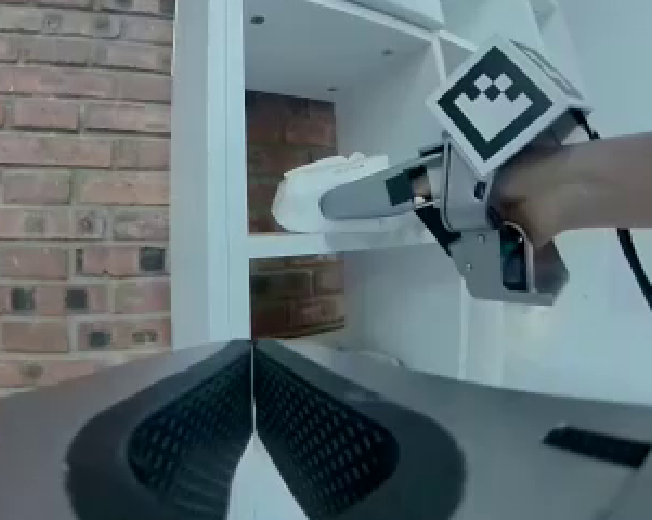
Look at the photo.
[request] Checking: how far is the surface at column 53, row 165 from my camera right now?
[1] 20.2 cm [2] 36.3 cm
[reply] 2
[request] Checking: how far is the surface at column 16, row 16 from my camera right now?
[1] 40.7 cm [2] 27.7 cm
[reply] 2
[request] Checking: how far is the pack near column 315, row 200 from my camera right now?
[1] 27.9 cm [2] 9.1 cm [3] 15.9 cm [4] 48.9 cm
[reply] 1
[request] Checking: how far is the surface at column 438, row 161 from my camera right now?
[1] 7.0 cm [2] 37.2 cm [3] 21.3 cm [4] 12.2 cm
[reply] 3
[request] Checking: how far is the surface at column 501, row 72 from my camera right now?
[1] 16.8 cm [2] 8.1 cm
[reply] 1
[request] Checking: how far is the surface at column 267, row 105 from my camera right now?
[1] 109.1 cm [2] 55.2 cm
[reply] 2
